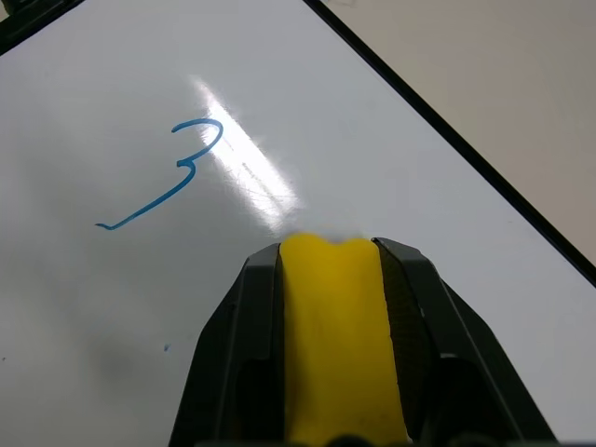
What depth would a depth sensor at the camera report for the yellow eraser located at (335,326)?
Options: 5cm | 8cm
8cm
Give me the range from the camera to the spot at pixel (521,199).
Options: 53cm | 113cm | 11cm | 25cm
11cm
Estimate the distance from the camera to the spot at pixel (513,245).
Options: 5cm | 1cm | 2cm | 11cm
11cm
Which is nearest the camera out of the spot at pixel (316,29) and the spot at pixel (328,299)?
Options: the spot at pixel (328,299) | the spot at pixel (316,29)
the spot at pixel (328,299)
